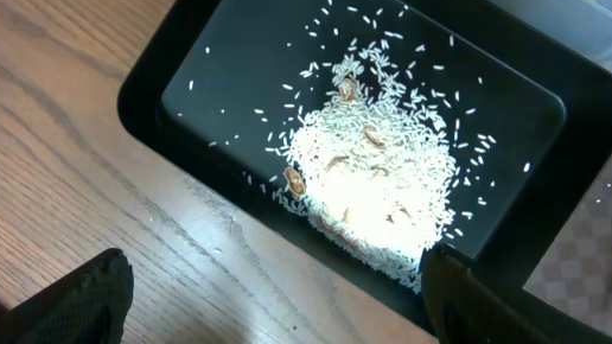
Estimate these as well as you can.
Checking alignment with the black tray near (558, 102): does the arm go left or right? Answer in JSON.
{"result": "right"}
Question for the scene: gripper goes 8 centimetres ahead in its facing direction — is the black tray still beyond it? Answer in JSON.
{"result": true}
